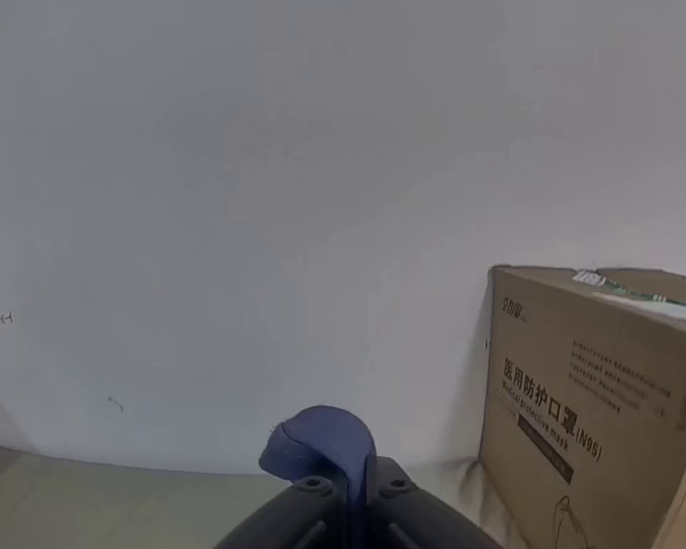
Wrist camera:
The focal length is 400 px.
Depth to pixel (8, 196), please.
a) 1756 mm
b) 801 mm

b

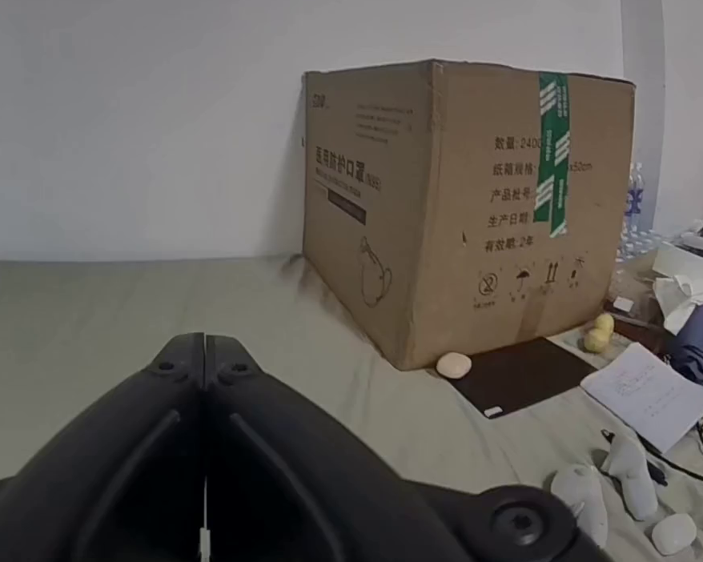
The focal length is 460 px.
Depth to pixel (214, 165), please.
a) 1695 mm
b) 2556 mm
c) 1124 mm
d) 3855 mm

c

